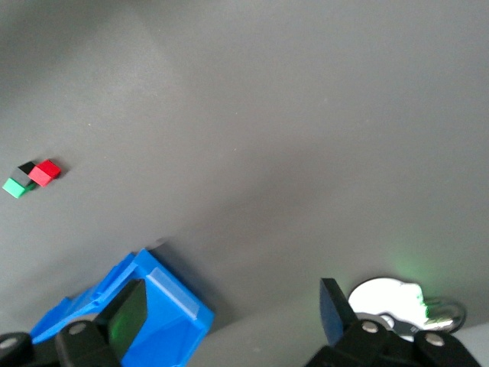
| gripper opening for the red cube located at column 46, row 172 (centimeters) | 5.1 |
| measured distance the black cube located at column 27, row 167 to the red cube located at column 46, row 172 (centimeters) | 5.1 |
